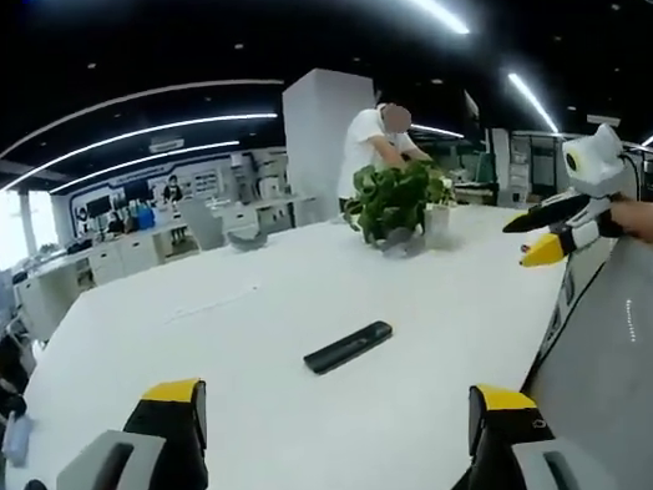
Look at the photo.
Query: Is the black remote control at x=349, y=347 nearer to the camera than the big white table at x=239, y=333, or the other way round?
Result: the black remote control
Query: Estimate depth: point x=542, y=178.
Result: 375.9 cm
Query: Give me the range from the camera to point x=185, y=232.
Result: 319.1 cm
